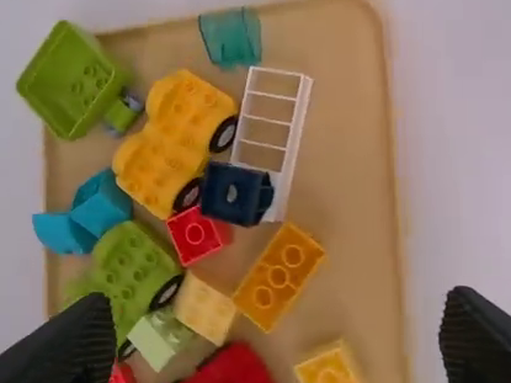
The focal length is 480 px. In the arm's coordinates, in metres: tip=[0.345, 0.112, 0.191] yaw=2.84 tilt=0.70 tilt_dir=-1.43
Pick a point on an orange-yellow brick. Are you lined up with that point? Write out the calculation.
Orange-yellow brick: at (278, 276)
Spot straight below the gripper: (399, 253)
Gap right in the picture ≈ -0.073 m
Gap up in the picture ≈ -0.015 m
Picture right, in the arm's axes = (cos(yaw), sin(yaw)) = (cos(2.84), sin(2.84)) = (-0.955, 0.297)
Picture up, in the arm's axes = (-sin(yaw), cos(yaw)) = (-0.297, -0.955)
Move = gap right * picture right + gap up * picture up = -0.073 * (-0.955, 0.297) + (-0.015) * (-0.297, -0.955) = (0.074, -0.007) m
New position = tip + move = (0.345, 0.112) + (0.074, -0.007) = (0.419, 0.105) m
Length of the move = sqrt(0.074^2 + (-0.007)^2) = 0.074 m
Lined up (within 0.02 m)? 0.074 >= 0.02, so no
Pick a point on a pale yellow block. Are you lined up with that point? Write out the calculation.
Pale yellow block: at (206, 306)
Spot straight below the gripper: (399, 253)
Gap right in the picture ≈ -0.125 m
Gap up in the picture ≈ -0.036 m
Picture right, in the arm's axes = (cos(yaw), sin(yaw)) = (cos(2.84), sin(2.84)) = (-0.955, 0.297)
Picture up, in the arm's axes = (-sin(yaw), cos(yaw)) = (-0.297, -0.955)
Move = gap right * picture right + gap up * picture up = -0.125 * (-0.955, 0.297) + (-0.036) * (-0.297, -0.955) = (0.130, -0.003) m
New position = tip + move = (0.345, 0.112) + (0.130, -0.003) = (0.475, 0.109) m
Length of the move = sqrt(0.130^2 + (-0.003)^2) = 0.130 m
Lined up (within 0.02 m)? 0.130 >= 0.02, so no
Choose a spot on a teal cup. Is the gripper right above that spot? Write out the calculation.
Teal cup: at (232, 38)
Spot straight below the gripper: (399, 253)
Gap right in the picture ≈ -0.101 m
Gap up in the picture ≈ 0.142 m
Picture right, in the arm's axes = (cos(yaw), sin(yaw)) = (cos(2.84), sin(2.84)) = (-0.955, 0.297)
Picture up, in the arm's axes = (-sin(yaw), cos(yaw)) = (-0.297, -0.955)
Move = gap right * picture right + gap up * picture up = -0.101 * (-0.955, 0.297) + 0.142 * (-0.297, -0.955) = (0.054, -0.166) m
New position = tip + move = (0.345, 0.112) + (0.054, -0.166) = (0.399, -0.054) m
Length of the move = sqrt(0.054^2 + (-0.166)^2) = 0.175 m
Lined up (within 0.02 m)? 0.175 >= 0.02, so no
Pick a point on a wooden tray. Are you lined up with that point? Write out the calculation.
Wooden tray: at (365, 213)
Spot straight below the gripper: (399, 253)
Gap right in the picture ≈ -0.020 m
Gap up in the picture ≈ 0.024 m
Picture right, in the arm's axes = (cos(yaw), sin(yaw)) = (cos(2.84), sin(2.84)) = (-0.955, 0.297)
Picture up, in the arm's axes = (-sin(yaw), cos(yaw)) = (-0.297, -0.955)
Move = gap right * picture right + gap up * picture up = -0.020 * (-0.955, 0.297) + 0.024 * (-0.297, -0.955) = (0.012, -0.029) m
New position = tip + move = (0.345, 0.112) + (0.012, -0.029) = (0.357, 0.083) m
Length of the move = sqrt(0.012^2 + (-0.029)^2) = 0.031 m
Lined up (within 0.02 m)? 0.031 >= 0.02, so no
